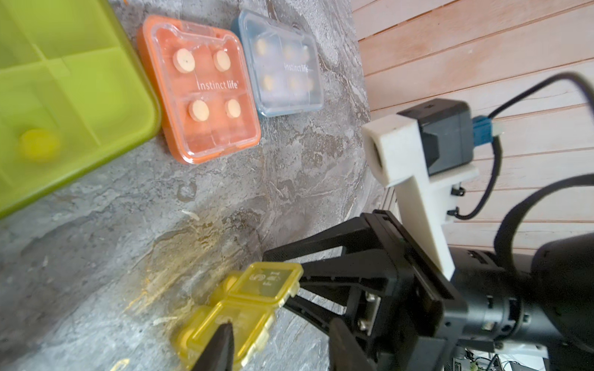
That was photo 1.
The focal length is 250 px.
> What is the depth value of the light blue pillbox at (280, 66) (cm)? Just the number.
19.4
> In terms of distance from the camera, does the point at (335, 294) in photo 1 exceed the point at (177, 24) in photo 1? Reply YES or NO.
YES
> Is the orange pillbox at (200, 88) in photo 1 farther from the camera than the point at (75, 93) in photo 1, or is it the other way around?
orange pillbox at (200, 88) in photo 1
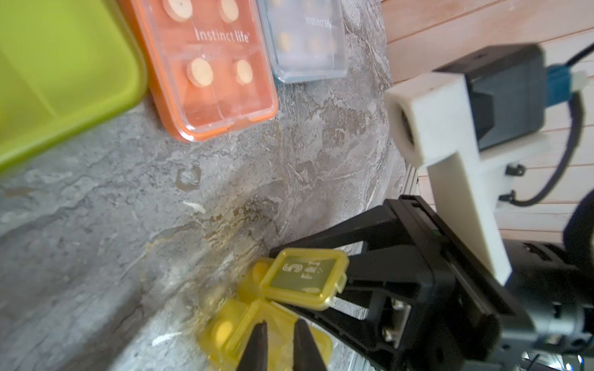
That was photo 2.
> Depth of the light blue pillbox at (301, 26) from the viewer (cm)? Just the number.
16.1
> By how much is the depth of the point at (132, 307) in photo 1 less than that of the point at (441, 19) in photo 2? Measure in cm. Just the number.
33.1
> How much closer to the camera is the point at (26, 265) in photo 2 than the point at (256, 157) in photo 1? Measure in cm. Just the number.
13.0
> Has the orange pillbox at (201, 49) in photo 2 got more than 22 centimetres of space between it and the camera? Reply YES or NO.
NO
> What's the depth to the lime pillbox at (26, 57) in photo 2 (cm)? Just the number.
5.6
